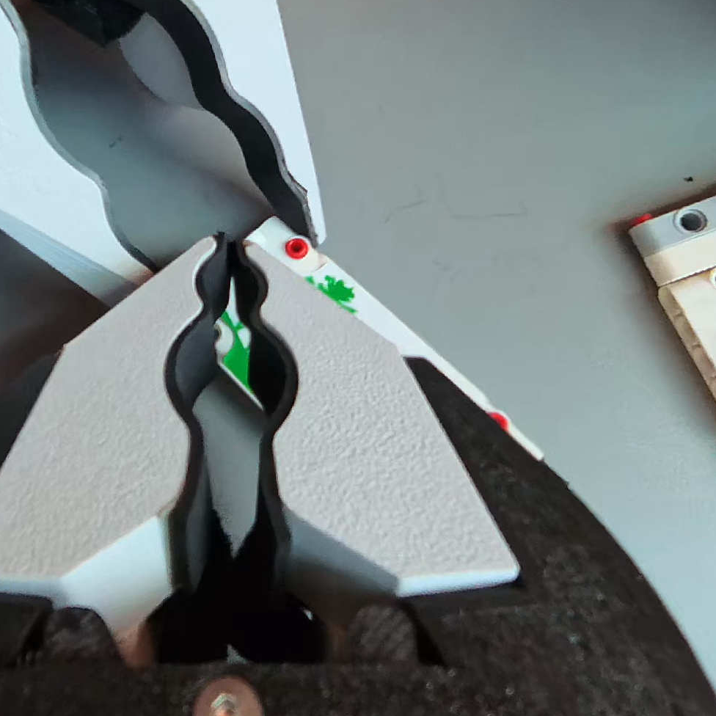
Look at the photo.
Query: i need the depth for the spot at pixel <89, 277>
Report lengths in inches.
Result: 4.9 inches from the camera.
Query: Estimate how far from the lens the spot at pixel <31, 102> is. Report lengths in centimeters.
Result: 10.1 centimeters, roughly.
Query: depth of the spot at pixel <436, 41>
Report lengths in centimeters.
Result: The depth is 17.7 centimeters.
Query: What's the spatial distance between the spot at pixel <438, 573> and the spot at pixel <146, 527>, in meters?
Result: I get 0.033 meters.
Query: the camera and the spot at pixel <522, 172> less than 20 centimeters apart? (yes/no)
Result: Yes.
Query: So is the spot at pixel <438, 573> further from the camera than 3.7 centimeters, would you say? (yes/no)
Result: Yes.
